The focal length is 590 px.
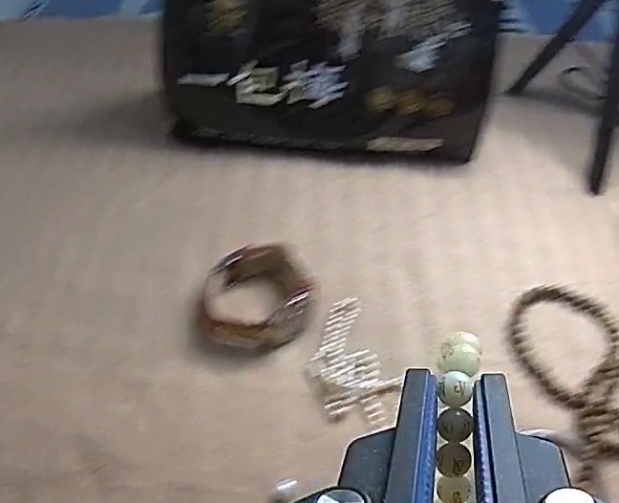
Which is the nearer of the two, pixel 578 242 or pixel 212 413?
pixel 212 413

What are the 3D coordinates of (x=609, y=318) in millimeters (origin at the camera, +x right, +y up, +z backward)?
(182, -43, -327)

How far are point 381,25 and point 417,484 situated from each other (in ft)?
1.128

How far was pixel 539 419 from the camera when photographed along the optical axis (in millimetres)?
288

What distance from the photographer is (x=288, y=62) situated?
391 millimetres

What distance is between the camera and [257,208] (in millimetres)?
391

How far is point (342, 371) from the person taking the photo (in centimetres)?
31.2

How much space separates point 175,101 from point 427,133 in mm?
183

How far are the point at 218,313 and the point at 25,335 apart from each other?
12.2 cm

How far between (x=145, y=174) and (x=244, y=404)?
0.192 m

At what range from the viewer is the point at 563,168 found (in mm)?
427

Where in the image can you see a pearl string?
(342, 369)

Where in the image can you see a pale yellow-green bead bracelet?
(453, 448)

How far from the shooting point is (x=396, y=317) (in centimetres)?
33.6

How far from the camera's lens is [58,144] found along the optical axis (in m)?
0.431

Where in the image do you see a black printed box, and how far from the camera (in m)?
(331, 68), 0.392 m

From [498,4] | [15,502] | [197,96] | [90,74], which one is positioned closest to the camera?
[15,502]

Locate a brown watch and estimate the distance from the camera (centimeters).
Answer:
(256,296), 34.5 centimeters

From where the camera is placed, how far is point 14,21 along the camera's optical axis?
54.5 cm

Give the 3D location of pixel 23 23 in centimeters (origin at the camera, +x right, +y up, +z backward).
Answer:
(-31.8, 23.2, -54.4)

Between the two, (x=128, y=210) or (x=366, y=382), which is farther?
(x=128, y=210)
